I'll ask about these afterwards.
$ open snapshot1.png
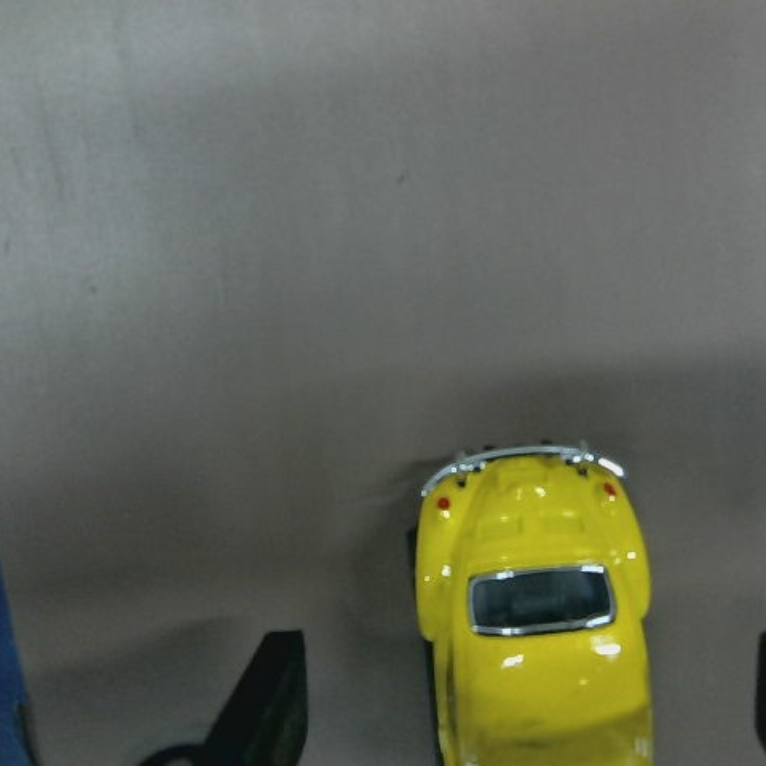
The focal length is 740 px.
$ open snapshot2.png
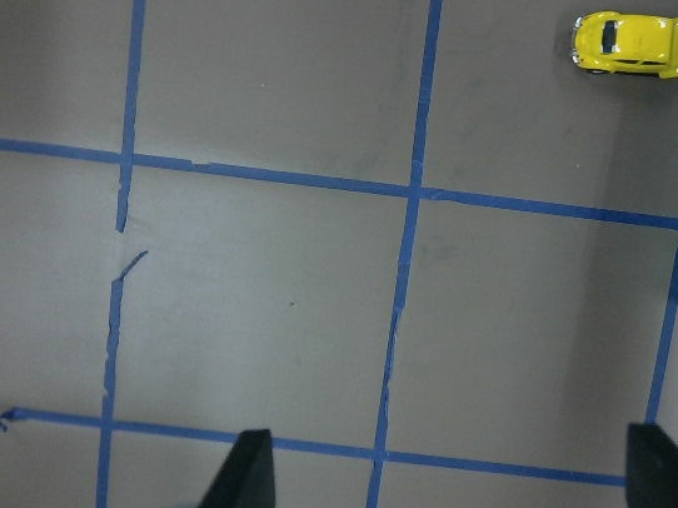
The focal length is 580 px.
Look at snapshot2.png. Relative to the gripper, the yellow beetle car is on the right.
